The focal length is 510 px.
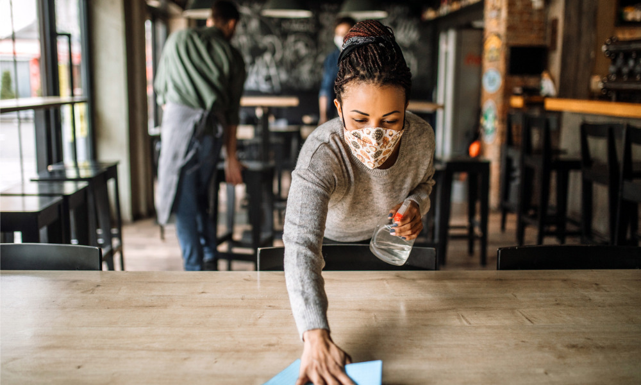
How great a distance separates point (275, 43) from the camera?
8.08 meters

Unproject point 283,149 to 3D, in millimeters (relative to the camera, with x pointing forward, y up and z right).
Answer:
(5203, 433, -381)

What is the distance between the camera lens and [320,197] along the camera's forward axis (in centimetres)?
98

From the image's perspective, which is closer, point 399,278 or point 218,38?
point 399,278

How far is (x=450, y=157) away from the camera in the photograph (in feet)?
11.2

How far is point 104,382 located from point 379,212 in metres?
0.71

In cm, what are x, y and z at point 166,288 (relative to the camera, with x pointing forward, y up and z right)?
(112, -21, -34)

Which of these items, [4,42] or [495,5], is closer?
[4,42]

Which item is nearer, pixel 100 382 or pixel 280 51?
pixel 100 382

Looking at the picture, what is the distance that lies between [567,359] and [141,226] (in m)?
4.10

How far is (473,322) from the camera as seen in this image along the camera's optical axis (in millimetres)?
971

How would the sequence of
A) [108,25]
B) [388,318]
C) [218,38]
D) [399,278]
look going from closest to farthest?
[388,318] → [399,278] → [218,38] → [108,25]

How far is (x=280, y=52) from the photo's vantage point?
26.6ft

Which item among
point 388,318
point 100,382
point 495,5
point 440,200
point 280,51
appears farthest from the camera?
point 280,51

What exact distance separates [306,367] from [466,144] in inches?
286

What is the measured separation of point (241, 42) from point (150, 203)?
405 centimetres

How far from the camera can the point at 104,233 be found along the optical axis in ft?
9.53

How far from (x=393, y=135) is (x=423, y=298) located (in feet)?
1.16

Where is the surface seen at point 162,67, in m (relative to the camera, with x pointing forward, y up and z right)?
(2.84, 0.69, -0.88)

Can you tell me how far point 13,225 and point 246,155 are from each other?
424cm

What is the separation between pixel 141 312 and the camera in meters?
1.00

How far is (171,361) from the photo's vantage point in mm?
815

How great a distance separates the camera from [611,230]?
2.91m
